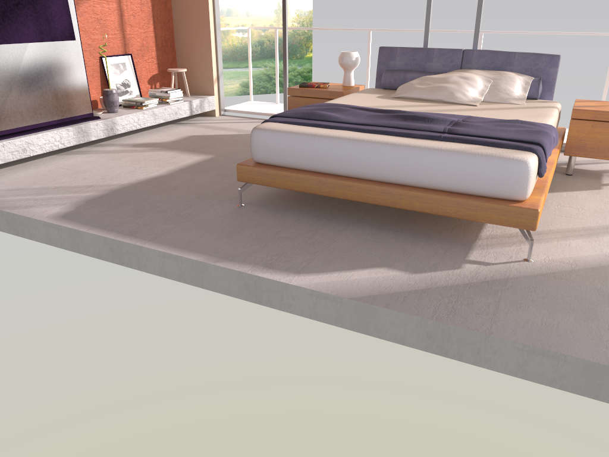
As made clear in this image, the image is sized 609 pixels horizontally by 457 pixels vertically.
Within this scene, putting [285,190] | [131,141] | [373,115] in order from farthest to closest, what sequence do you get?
[131,141], [285,190], [373,115]

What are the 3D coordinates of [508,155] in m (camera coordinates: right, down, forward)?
(1.13, -0.40, 2.90)

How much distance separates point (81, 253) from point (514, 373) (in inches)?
105

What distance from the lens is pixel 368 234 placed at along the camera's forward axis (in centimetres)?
330

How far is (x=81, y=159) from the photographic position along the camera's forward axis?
4.94m

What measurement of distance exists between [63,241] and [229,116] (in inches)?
151

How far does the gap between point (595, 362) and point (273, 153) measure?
2.25 meters

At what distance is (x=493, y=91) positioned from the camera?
4526 millimetres

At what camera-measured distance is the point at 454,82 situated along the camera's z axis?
4539 mm

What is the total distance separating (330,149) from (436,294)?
1.20 m

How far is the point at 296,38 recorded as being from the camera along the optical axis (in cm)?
2418

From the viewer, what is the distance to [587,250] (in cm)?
308

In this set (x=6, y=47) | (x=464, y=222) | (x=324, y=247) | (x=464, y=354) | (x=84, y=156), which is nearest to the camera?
(x=464, y=354)

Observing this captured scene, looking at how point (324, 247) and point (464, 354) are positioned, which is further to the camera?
point (324, 247)

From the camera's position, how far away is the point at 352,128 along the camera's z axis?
3.45 m

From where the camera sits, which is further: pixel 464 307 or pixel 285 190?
pixel 285 190

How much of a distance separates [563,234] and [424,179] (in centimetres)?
99

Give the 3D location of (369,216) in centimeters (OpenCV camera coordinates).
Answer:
(44, -8, 358)

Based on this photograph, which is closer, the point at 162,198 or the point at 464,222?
the point at 464,222

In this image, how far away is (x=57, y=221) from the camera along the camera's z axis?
351 centimetres

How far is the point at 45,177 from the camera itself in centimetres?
443

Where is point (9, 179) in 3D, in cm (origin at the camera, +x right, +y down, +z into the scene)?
(-244, -41, 436)

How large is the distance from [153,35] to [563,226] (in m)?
5.24
